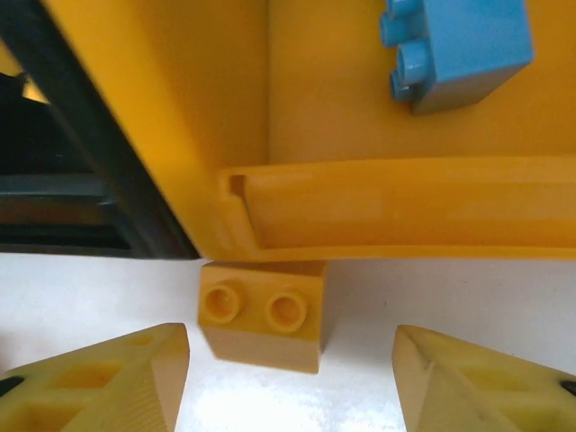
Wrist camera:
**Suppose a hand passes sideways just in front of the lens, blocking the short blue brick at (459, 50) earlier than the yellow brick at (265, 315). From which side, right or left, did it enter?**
right

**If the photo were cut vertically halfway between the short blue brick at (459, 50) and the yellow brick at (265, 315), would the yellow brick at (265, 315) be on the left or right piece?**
left

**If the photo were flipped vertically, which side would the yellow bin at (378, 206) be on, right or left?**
right

